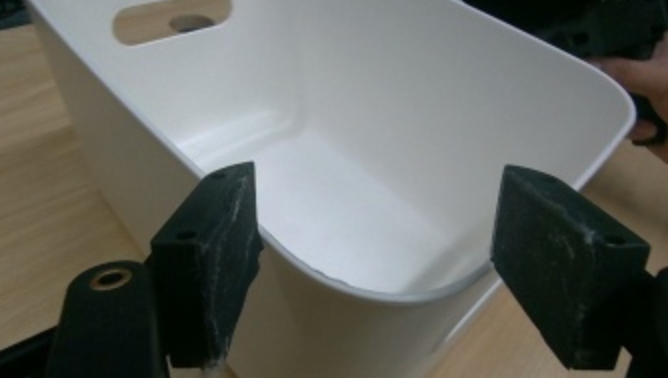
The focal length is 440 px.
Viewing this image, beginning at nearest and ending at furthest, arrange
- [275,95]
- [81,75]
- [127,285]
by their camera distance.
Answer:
[127,285], [81,75], [275,95]

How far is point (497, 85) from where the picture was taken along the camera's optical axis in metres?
0.252

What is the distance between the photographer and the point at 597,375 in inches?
9.44

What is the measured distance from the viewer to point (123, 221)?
265mm

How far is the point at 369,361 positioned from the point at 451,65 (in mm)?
196

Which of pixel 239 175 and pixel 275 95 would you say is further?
pixel 275 95

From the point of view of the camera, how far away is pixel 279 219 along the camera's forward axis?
29.4 centimetres

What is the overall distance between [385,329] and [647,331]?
0.166 ft

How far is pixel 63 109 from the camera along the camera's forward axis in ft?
1.183

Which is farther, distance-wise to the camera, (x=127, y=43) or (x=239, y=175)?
(x=127, y=43)

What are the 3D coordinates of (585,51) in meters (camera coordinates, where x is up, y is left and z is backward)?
(0.100, -0.182, -0.309)

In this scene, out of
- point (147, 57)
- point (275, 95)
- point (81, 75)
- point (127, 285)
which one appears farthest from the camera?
point (275, 95)

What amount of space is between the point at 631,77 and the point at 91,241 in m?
0.379

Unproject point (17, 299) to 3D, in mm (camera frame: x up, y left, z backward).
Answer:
(-61, 176, -241)

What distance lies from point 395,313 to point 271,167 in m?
0.245

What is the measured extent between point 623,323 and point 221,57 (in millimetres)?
313

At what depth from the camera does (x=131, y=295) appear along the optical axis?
0.065 m

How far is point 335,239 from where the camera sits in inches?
11.28

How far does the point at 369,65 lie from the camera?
1.007 ft

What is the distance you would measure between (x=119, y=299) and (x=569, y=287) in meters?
0.074

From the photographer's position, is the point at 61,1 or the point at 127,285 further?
the point at 61,1

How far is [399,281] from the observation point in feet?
0.876

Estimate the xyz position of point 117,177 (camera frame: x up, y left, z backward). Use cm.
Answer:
(0.6, 10.9, -21.8)
